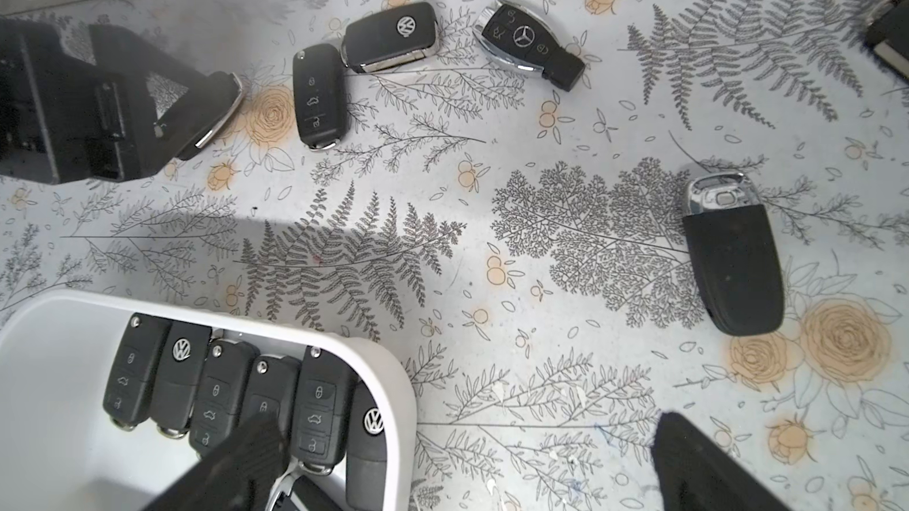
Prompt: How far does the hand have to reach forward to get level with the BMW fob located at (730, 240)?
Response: about 4.4 inches

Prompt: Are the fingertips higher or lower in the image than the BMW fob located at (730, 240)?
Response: lower

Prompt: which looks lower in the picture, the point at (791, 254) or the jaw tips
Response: the jaw tips

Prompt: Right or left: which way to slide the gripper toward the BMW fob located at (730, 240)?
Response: right

